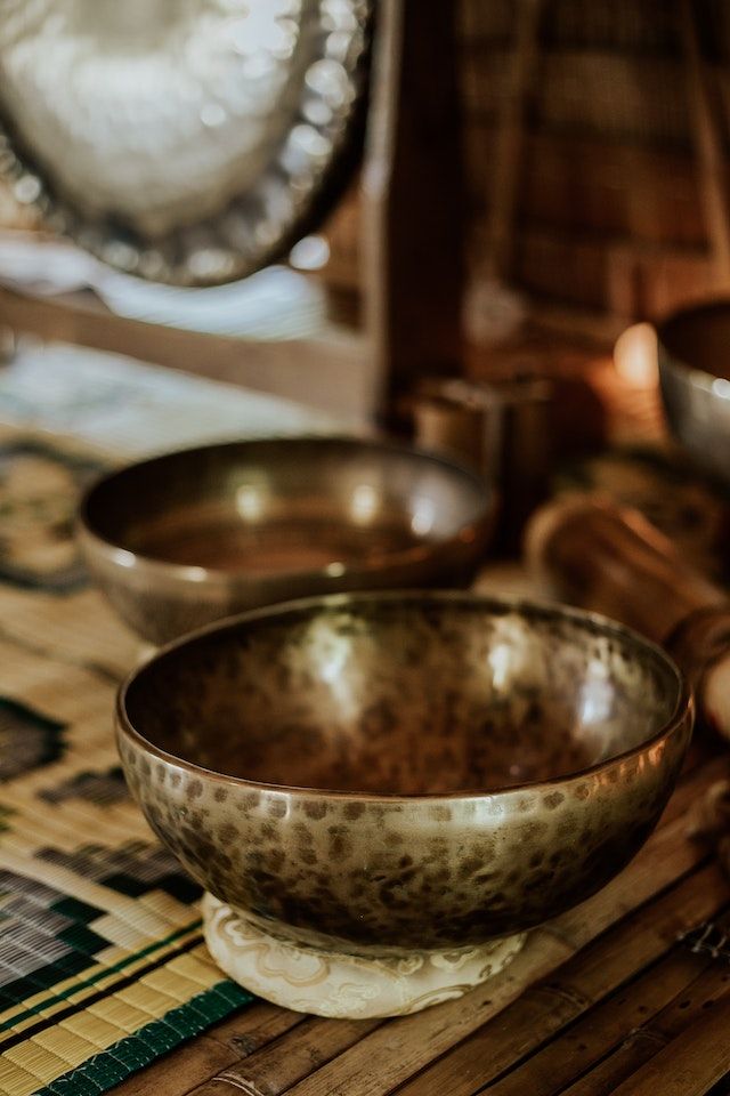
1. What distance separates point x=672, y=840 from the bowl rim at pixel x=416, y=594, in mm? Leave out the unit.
133
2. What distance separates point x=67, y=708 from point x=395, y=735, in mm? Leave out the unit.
192
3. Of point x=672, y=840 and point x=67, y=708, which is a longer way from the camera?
point x=67, y=708
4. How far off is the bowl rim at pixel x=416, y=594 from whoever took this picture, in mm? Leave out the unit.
788
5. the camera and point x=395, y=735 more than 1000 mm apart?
Nope
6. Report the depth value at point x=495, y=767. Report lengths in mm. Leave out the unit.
775
